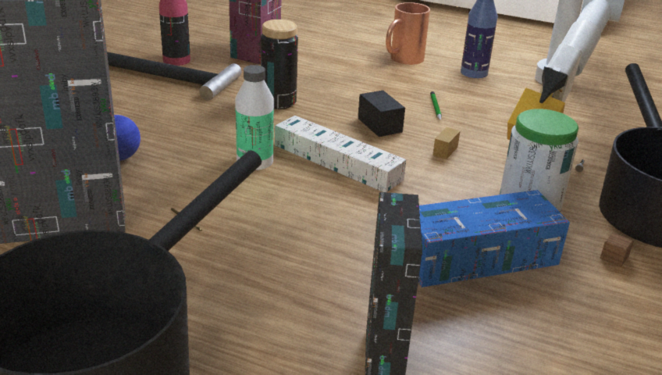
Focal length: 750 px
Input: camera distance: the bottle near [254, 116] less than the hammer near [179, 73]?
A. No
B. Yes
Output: B
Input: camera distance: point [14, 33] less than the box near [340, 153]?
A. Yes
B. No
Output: A
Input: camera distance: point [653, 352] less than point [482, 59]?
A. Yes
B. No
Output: A
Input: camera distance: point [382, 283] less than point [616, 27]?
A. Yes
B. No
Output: A
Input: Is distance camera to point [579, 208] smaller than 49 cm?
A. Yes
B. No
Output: B
